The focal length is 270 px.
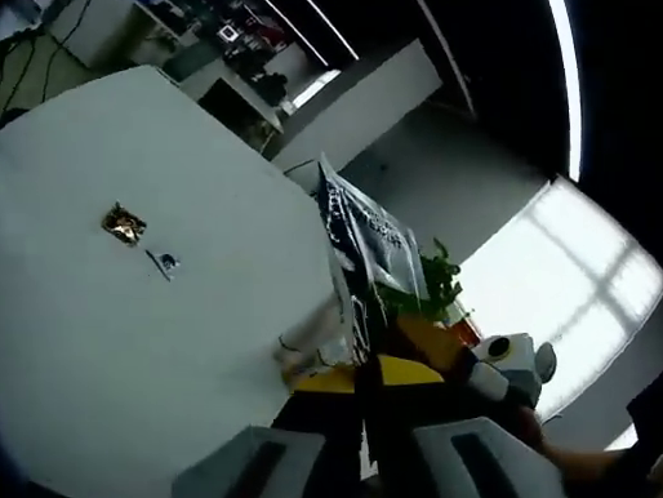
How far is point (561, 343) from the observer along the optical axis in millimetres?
1622

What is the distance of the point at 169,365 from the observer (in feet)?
0.813

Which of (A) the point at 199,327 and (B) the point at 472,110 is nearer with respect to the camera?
(A) the point at 199,327

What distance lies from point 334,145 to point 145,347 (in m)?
3.032

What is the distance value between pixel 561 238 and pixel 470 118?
207.9 centimetres

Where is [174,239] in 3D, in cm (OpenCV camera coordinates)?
(-25.8, -1.2, 39.4)

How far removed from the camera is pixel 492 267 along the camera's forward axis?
2.313m

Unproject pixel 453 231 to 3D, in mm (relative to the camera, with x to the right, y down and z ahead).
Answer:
(1290, -176, 2691)

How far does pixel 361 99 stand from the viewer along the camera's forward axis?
266.9cm

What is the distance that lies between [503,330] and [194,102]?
2737 millimetres

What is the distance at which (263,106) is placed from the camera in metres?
2.634

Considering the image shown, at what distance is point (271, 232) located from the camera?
71.4 centimetres

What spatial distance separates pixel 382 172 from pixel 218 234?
3390mm

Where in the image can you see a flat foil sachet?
(363, 234)

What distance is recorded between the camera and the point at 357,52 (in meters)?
4.024

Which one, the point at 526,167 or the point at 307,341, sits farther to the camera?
the point at 526,167

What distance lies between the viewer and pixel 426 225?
2.919m

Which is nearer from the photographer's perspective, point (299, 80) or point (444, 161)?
point (444, 161)
